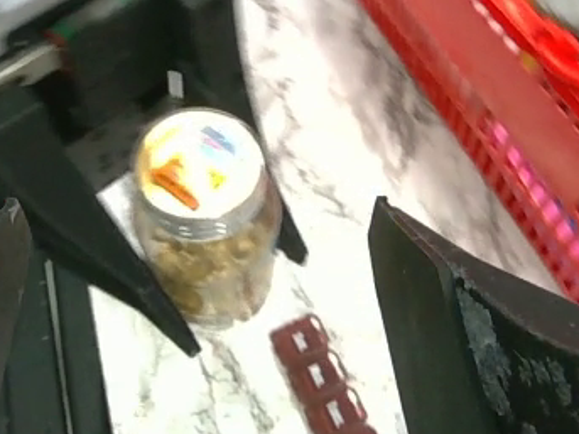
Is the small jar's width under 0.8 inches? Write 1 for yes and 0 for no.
0
